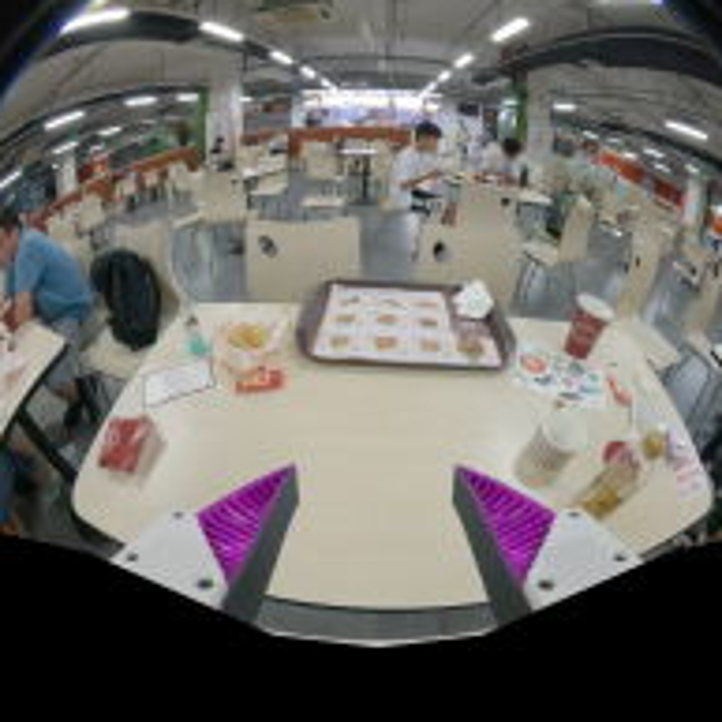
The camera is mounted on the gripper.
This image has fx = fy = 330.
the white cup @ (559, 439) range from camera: 0.413 m
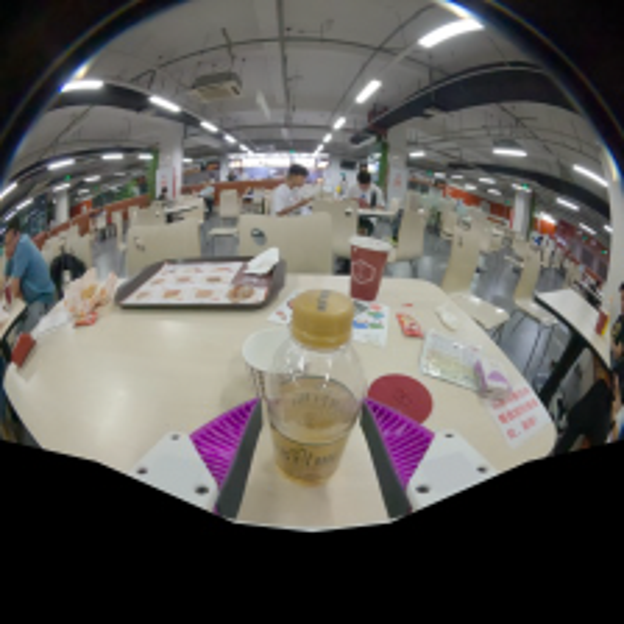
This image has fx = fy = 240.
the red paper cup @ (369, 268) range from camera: 0.481 m
